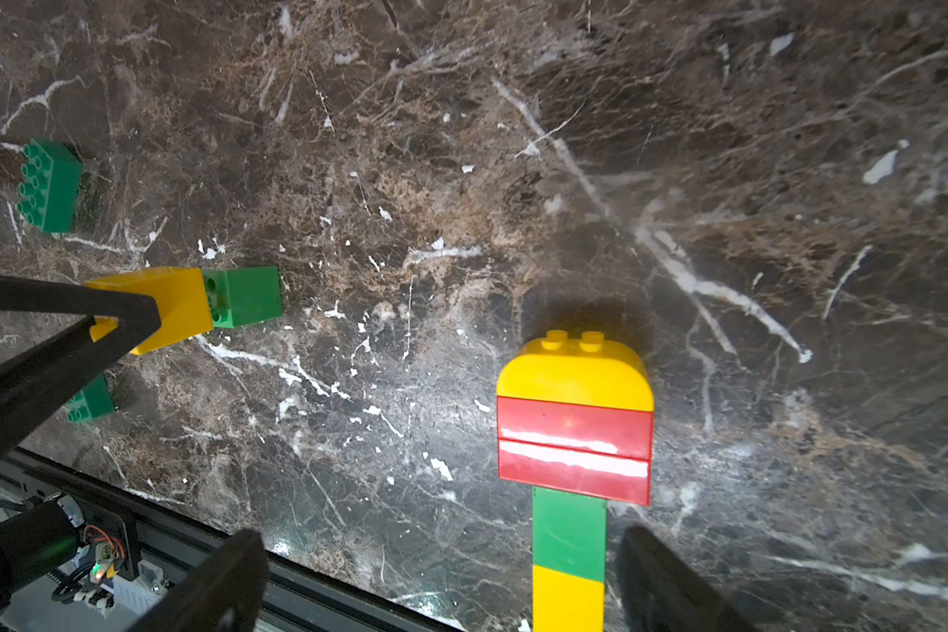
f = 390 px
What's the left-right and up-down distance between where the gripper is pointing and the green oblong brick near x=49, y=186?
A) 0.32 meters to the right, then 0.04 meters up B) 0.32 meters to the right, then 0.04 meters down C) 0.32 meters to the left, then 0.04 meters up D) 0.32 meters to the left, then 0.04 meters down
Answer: C
